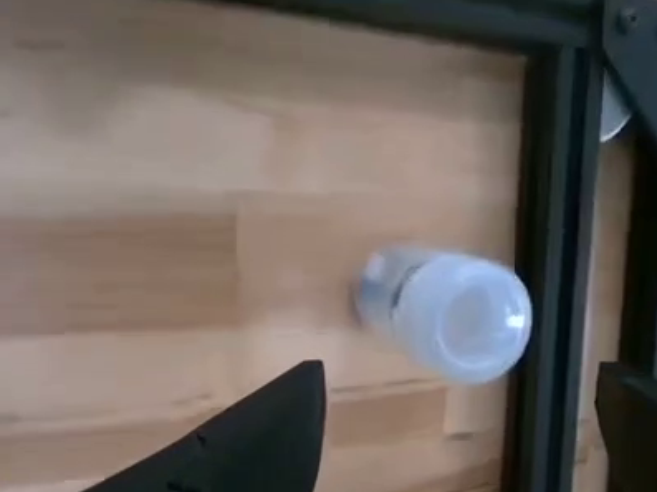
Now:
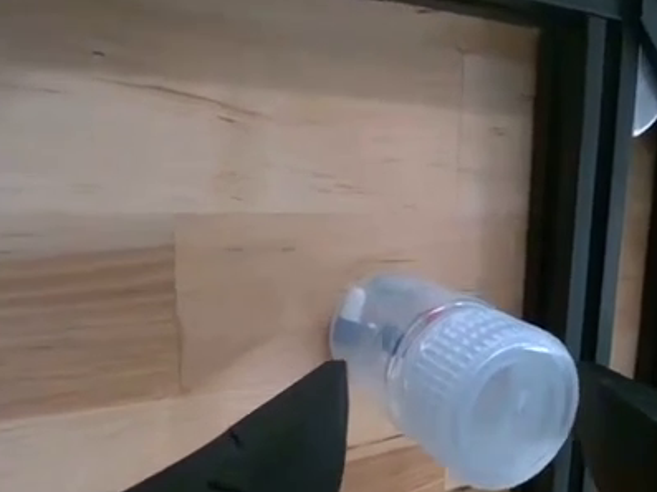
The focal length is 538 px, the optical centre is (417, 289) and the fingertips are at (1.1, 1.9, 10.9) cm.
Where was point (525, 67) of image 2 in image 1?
[514, 86]
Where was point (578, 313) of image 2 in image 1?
[554, 290]
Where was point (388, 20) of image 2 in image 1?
[402, 51]
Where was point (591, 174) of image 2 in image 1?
[563, 170]
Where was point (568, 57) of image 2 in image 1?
[545, 77]
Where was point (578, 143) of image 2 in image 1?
[552, 144]
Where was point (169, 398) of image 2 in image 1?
[226, 330]
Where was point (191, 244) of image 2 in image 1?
[249, 216]
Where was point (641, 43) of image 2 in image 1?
[605, 67]
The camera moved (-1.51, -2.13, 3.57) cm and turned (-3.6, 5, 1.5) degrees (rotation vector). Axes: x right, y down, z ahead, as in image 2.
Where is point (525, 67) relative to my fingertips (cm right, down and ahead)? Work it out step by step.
In image 1: (514, 86)
Lens distortion: small
Corrected for the turn = (514, 86) rotated by (3.6, -5, -1.5) degrees = (462, 47)
Parallax in x = 462 - 525 = -63 px
Pixels from centre = 462 - 417 = 45 px
Depth = (focal length * move right - pixels from centre * move ahead) / parallax = (538 * (-1.51) - 45 * 3.57) / (-63) = (-812.38 - 160.65) / (-63) = -973.03 / (-63) = 15.4 cm
Right of the camera = (x - centre x) * depth / focal length = (525 - 417) * 15.4 / 538 = 3.1 cm
Down from the camera = (y - centre y) * depth / focal length = (67 - 289) * 15.4 / 538 = -6.4 cm
Offset = (right, down, depth) - fingertips = (3.1, -6.4, 15.4) - (1.1, 1.9, 10.9) = (2.0, -8.3, 4.5) cm
Is that point where the fingertips would close? no
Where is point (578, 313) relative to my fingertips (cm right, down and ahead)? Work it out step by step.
In image 1: (554, 290)
Lens distortion: small
Corrected for the turn = (554, 290) rotated by (3.6, -5, -1.5) degrees = (505, 254)
Parallax in x = 505 - 578 = -73 px
Pixels from centre = 505 - 417 = 88 px
Depth = (focal length * move right - pixels from centre * move ahead) / parallax = (538 * (-1.51) - 88 * 3.57) / (-73) = (-812.38 - 314.16) / (-73) = -1126.54 / (-73) = 15.4 cm
Right of the camera = (x - centre x) * depth / focal length = (578 - 417) * 15.4 / 538 = 4.6 cm
Down from the camera = (y - centre y) * depth / focal length = (313 - 289) * 15.4 / 538 = 0.7 cm
Offset = (right, down, depth) - fingertips = (4.6, 0.7, 15.4) - (1.1, 1.9, 10.9) = (3.5, -1.2, 4.5) cm
Is that point where the fingertips would close? no
